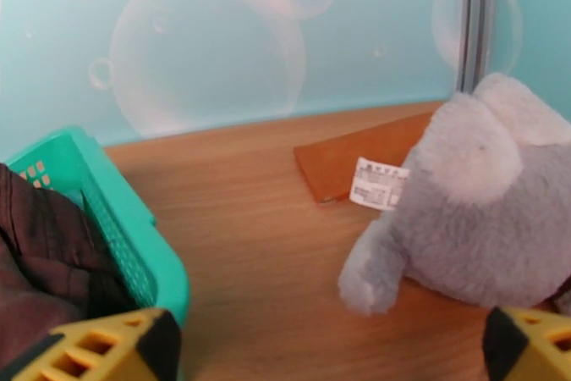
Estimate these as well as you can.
Still short of the brown cloth at (x=52, y=274) after the jaws advance 5 centimeters straight ahead? Nope.
You're trying to reach the grey plush toy at (x=508, y=198). Move left or right? right
Give me the side offset to the brown cloth at (x=52, y=274), measured from the fingertips. Use centimeters. Roughly is fine. Number only. Count right as positive. -16
